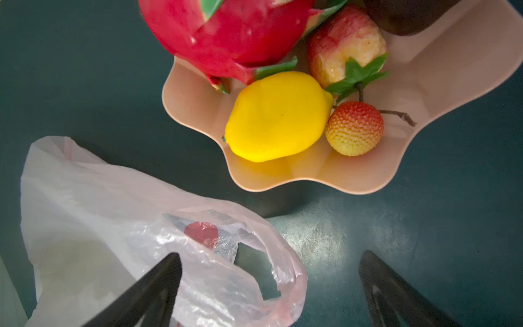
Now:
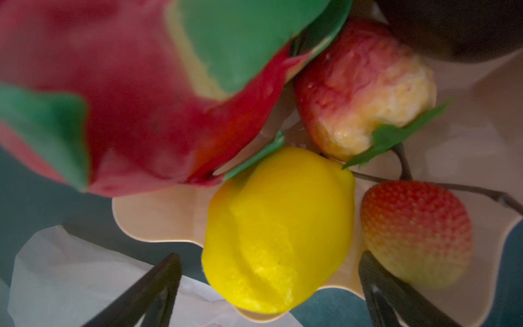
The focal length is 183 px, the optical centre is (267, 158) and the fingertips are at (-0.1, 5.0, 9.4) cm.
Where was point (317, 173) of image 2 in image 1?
[311, 85]
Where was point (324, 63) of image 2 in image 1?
[329, 24]
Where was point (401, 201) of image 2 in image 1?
[350, 109]
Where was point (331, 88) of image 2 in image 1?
[329, 37]
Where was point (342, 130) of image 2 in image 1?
[330, 61]
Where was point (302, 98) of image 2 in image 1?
[311, 45]
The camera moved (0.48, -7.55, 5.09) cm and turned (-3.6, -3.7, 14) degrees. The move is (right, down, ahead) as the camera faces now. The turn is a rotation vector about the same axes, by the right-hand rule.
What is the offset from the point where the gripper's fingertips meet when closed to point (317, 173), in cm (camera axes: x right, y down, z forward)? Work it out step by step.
Same point in image 1: (311, 85)
Lens distortion: small
Corrected for the turn = (311, 85) rotated by (3.6, 3.7, -14) degrees = (304, 60)
Parallax in y = 60 - 173 = -113 px
Pixels from centre = 60 - 158 = -98 px
Depth = (focal length × move down - pixels from centre × move ahead) / parallax = (183 × (-7.55) - (-98) × 5.09) / (-113) = (-1381.65 - (-498.82)) / (-113) = -882.83 / (-113) = 7.8 cm
Right of the camera = (x - centre x) × depth / focal length = (317 - 267) × 7.8 / 183 = 2.1 cm
Down from the camera = (y - centre y) × depth / focal length = (173 - 158) × 7.8 / 183 = 0.6 cm
Offset = (right, down, depth) - fingertips = (2.1, 0.6, 7.8) - (-0.1, 5.0, 9.4) = (2.2, -4.4, -1.6) cm
Between the fingers? no
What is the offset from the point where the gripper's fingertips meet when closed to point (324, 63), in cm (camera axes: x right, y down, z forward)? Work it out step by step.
Same point in image 1: (329, 24)
Lens distortion: small, but non-square pixels can throw off triangulation
Estimated depth ≈ 7.9 cm
Right of the camera ≈ 2.4 cm
Down from the camera ≈ -3.9 cm
Offset = (right, down, depth) - fingertips = (2.4, -3.9, 7.9) - (-0.1, 5.0, 9.4) = (2.5, -8.9, -1.5) cm
Between the fingers? no
